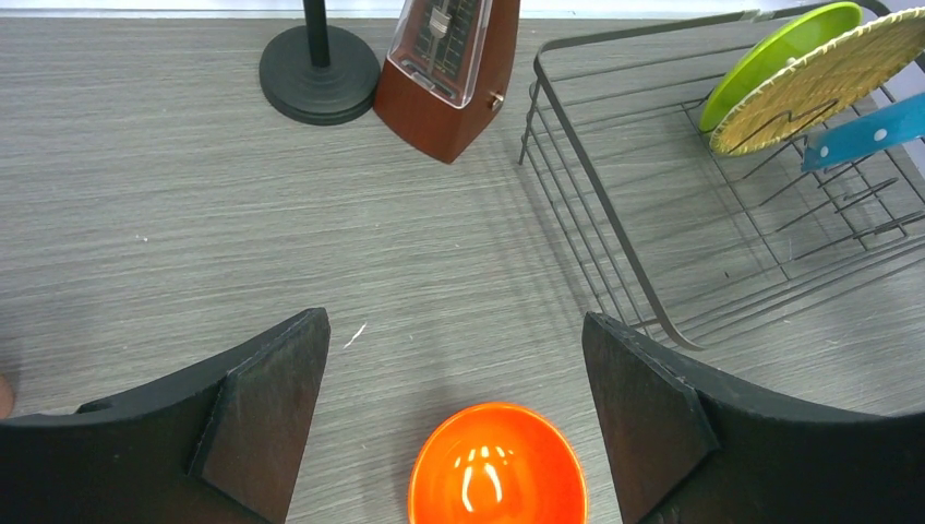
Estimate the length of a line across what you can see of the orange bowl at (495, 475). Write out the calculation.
Physical size ~ 10.3 cm
Opposite edges: (416, 463), (579, 463)
Size in the image = 579 - 416 = 163 px
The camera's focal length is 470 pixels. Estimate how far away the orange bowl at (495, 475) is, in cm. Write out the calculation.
Depth = focal length * physical size / size in the image = 470 * 10.3 / 163 = 29.7 cm
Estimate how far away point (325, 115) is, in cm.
41.7
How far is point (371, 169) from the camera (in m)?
0.418
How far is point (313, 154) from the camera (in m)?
0.412
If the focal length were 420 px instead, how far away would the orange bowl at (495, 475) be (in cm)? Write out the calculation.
Depth = focal length * physical size / size in the image = 420 * 10.3 / 163 = 26.5 cm
